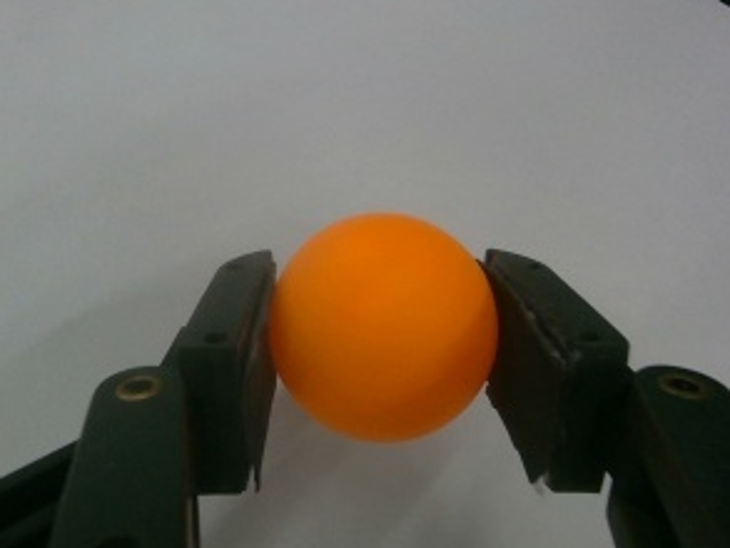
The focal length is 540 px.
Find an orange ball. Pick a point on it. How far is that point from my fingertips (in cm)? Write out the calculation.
Where the fingertips would meet: at (372, 297), depth ≈ 11.4 cm
Orange ball: at (382, 322), depth ≈ 6.9 cm
Ahead = object depth - fingertip depth = 6.9 - 11.4 = -4.5 cm
Right of the fingertips ≈ -0.2 cm
Down from the fingertips ≈ 0.0 cm
Distance = sqrt(ahead^2 + right^2 + down^2) = sqrt((-4.5)^2 + (-0.2)^2 + 0.0^2) = 4.5 cm
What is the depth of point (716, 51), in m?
0.283
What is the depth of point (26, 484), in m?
0.061
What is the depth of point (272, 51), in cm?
20.4
